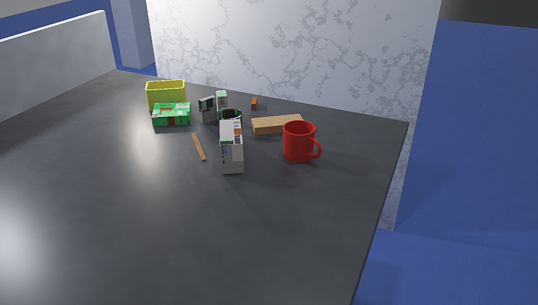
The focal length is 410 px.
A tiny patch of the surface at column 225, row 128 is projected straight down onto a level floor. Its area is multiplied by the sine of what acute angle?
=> 90°
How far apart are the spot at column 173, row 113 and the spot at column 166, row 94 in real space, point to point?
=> 0.10 m
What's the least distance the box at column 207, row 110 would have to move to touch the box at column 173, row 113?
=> 0.03 m
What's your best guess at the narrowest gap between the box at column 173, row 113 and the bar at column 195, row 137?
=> 0.07 m
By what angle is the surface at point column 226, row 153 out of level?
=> 90°
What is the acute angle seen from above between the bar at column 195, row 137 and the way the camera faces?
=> 20°
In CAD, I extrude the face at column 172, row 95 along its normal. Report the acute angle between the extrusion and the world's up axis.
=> 90°
